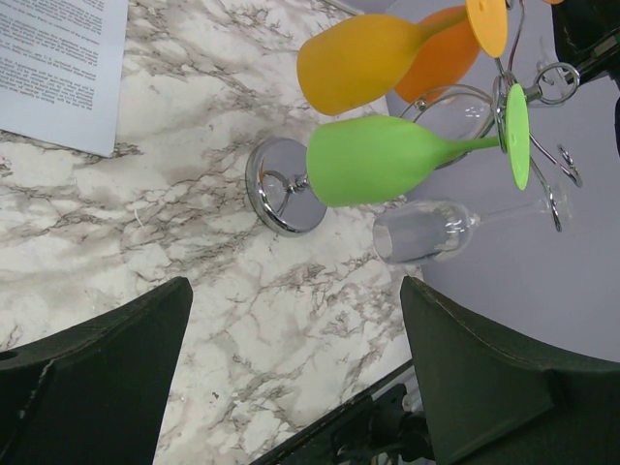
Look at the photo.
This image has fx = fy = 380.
Point (197, 117) appears at a camera distance of 47.9 cm.
From the look of it, point (29, 226) is 33.6 cm from the camera.
Of point (273, 213) and point (474, 242), the one nearer the lens is point (273, 213).
The range from the camera to point (555, 363) is 6.5 cm.
In this image, the depth of point (485, 296) is roughly 76.8 cm.
From the lens, point (203, 224) is about 46.1 cm away.
From point (197, 117) to point (555, 363) it is 48.7 cm.
